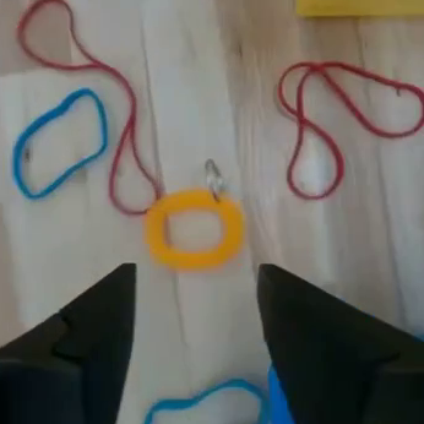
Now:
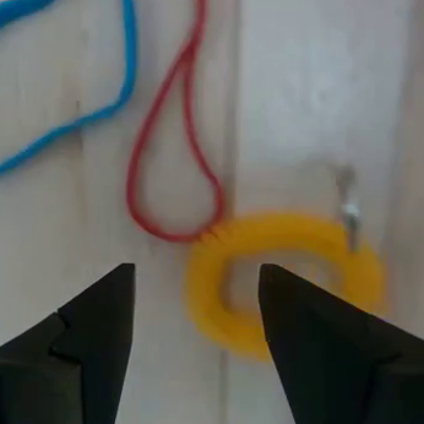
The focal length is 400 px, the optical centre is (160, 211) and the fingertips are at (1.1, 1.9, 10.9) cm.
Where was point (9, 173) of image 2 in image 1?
[51, 193]
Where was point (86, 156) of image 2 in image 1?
[89, 180]
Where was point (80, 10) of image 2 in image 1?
[79, 113]
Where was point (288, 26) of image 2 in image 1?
[174, 104]
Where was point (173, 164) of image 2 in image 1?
[131, 177]
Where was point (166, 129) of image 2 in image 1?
[125, 161]
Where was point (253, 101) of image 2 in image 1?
[164, 140]
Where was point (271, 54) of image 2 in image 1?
[169, 118]
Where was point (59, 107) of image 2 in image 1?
[72, 158]
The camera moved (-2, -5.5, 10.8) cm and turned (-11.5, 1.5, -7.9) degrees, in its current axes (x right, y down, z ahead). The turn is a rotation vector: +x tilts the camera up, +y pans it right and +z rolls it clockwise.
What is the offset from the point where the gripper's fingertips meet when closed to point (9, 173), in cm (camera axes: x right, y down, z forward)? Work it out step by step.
Match in image 1: (51, 193)
Lens distortion: small
Without the rotation = (51, 193) rotated by (11.5, -1.5, 7.9) degrees = (45, 94)
Parallax in y = 94 - 173 = -79 px
Pixels from centre = 94 - 211 = -117 px
Depth = (focal length × move down - pixels from centre × move ahead) / parallax = (400 × (-5.5) - (-117) × 10.8) / (-79) = (-2200 - (-1263.6)) / (-79) = -936.4 / (-79) = 11.9 cm
Right of the camera = (x - centre x) × depth / focal length = (9 - 160) × 11.9 / 400 = -4.5 cm
Down from the camera = (y - centre y) × depth / focal length = (173 - 211) × 11.9 / 400 = -1.1 cm
From the fingertips = (right, down, depth) - fingertips = (-4.5, -1.1, 11.9) - (1.1, 1.9, 10.9) = (-5.6, -3.0, 1.0) cm
Is that point where the fingertips would close? no
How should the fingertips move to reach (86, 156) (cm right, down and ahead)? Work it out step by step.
Match in image 1: (89, 180)
Lens distortion: small
Without the rotation = (89, 180) rotated by (11.5, -1.5, 7.9) degrees = (86, 86)
Parallax in y = 86 - 156 = -70 px
Pixels from centre = 86 - 211 = -125 px
Depth = (focal length × move down - pixels from centre × move ahead) / parallax = (400 × (-5.5) - (-125) × 10.8) / (-70) = (-2200 - (-1350)) / (-70) = -850 / (-70) = 12.1 cm
Right of the camera = (x - centre x) × depth / focal length = (86 - 160) × 12.1 / 400 = -2.2 cm
Down from the camera = (y - centre y) × depth / focal length = (156 - 211) × 12.1 / 400 = -1.7 cm
From the fingertips = (right, down, depth) - fingertips = (-2.2, -1.7, 12.1) - (1.1, 1.9, 10.9) = (-3.3, -3.6, 1.2) cm
Is that point where the fingertips would close? no
